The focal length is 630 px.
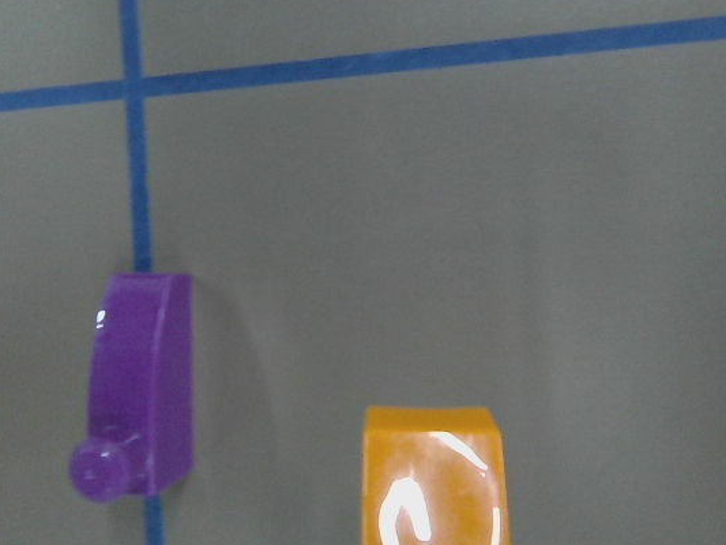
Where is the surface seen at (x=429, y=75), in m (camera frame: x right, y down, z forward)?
(0.030, -0.090, 0.283)

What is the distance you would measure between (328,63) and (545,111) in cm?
10.2

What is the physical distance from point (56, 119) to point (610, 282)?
27.9cm

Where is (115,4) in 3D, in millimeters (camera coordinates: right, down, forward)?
(-123, -133, 312)

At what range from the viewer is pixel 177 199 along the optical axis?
1.009ft

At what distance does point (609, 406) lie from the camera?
0.893 feet

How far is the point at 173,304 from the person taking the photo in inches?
11.38

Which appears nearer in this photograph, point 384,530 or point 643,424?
point 384,530

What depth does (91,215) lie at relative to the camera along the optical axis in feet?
1.038

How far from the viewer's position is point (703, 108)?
0.262 meters

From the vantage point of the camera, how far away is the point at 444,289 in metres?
0.284

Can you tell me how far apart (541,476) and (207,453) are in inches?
6.13

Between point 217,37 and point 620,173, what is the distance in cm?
19.8

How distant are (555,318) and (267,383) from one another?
13.6 centimetres

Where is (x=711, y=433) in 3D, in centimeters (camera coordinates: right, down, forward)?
(14.7, 6.8, 26.5)

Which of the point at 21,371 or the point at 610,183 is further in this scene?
the point at 21,371

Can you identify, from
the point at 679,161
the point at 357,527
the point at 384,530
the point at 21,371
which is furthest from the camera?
the point at 21,371

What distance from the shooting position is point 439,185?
0.284 m

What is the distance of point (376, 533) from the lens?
14.1cm

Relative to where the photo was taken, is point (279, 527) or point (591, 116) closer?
point (591, 116)

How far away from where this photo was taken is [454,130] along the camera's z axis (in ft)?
0.925

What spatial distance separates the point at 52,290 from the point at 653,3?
0.313 metres

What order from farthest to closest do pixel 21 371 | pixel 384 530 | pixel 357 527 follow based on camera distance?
pixel 21 371 > pixel 357 527 > pixel 384 530
